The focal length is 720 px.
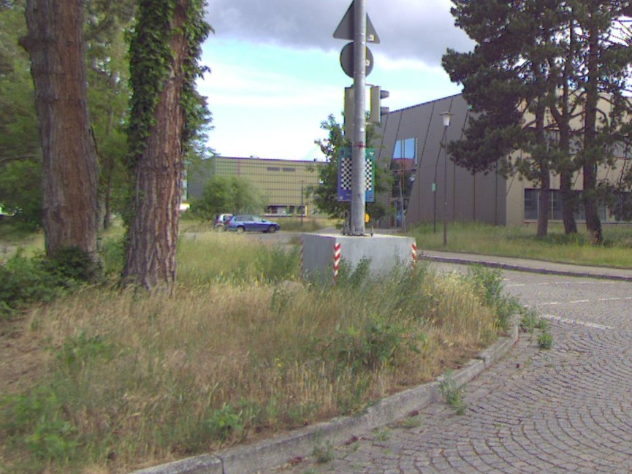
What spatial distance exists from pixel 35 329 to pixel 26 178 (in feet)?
118

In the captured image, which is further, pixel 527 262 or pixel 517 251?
pixel 517 251

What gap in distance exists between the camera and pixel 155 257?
1010 cm

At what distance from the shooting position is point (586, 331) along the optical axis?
8645 mm

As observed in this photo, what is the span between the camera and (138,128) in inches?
393

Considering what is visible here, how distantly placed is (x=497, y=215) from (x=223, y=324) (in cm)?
4151

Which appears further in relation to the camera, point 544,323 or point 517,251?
point 517,251

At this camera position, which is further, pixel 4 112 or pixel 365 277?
pixel 4 112

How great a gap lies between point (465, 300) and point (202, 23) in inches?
200

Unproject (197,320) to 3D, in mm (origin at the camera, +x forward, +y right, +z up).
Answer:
(8318, -1257, -885)

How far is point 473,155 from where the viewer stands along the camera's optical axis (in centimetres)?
3294

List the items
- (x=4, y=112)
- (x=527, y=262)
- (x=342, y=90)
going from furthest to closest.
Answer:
(x=4, y=112) → (x=527, y=262) → (x=342, y=90)

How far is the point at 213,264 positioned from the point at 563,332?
6.32m

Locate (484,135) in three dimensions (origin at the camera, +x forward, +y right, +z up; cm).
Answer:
(3088, 746, 431)

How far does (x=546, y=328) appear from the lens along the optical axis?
8.51 metres

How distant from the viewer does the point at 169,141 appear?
10.0 meters

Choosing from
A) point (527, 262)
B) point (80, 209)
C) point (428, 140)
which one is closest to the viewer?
point (80, 209)

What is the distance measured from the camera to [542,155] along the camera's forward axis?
94.3 ft

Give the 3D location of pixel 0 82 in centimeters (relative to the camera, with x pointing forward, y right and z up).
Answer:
(3545, -1407, 683)

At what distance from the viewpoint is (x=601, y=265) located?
19.1m

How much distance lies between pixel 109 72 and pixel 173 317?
35206 millimetres

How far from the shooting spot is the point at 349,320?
6801mm

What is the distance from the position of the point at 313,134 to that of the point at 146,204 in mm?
31652
